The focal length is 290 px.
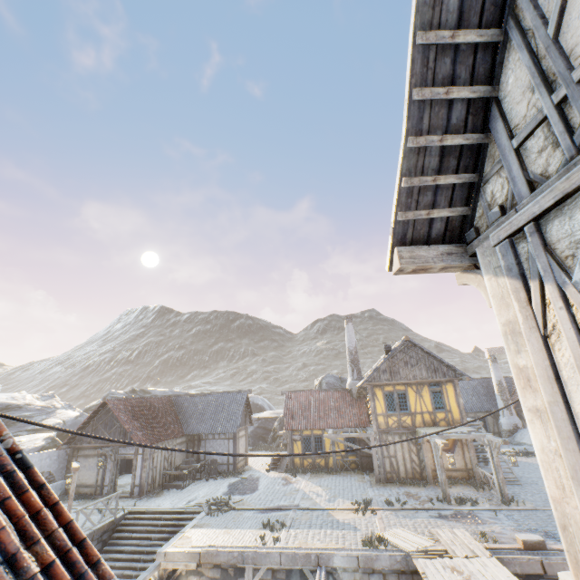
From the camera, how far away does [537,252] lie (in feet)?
7.37

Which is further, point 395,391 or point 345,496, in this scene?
point 395,391

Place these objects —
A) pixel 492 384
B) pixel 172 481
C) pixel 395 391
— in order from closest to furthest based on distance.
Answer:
pixel 395 391, pixel 172 481, pixel 492 384

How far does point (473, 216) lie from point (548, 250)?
1112mm

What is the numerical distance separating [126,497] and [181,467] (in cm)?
376

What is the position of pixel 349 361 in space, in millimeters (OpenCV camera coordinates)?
(5255, 6298, 25672)

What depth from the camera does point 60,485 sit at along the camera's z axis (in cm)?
1870

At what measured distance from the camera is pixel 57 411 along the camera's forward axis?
30.9 m

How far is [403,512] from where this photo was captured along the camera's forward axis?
13883 mm

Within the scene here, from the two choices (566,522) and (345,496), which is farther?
(345,496)

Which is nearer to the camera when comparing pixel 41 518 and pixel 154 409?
pixel 41 518

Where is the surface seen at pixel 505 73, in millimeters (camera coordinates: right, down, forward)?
(1982, -1990, 2670)

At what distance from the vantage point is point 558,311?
210 centimetres

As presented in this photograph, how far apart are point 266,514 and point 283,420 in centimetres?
1818

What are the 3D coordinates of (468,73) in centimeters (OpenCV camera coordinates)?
(168, -204, 274)

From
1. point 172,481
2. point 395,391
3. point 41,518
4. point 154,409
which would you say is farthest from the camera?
point 154,409

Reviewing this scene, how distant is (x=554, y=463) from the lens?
88.0 inches

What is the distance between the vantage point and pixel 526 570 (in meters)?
9.63

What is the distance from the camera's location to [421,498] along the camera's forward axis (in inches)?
607

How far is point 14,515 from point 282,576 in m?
12.4

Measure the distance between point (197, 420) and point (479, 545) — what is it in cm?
2014

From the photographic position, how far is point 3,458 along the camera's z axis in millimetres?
2656

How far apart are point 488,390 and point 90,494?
34.9m
